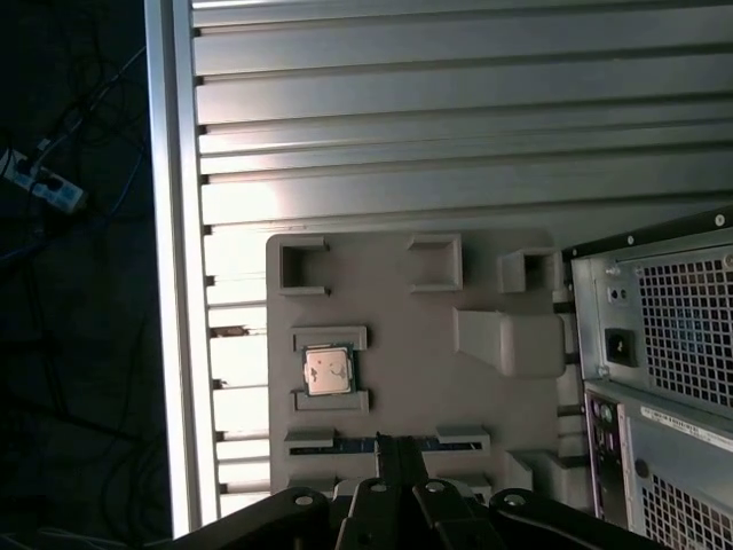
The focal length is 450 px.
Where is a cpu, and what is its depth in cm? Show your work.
Location: (329, 371)
Opposite edges: (303, 372), (350, 370)
Size in pixels = √((350 - 303)² + (372 - 370)²) = 47 px
Real size ≈ 3.4 cm
Depth = focal length × real size / size in pixels = 450 × 3.4 / 47 = 32.6 cm
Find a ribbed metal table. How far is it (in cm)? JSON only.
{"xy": [458, 138], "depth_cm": 35.7}
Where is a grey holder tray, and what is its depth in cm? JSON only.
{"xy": [414, 343], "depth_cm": 34.3}
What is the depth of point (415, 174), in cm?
35.5
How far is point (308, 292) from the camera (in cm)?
30.4
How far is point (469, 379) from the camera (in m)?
0.343
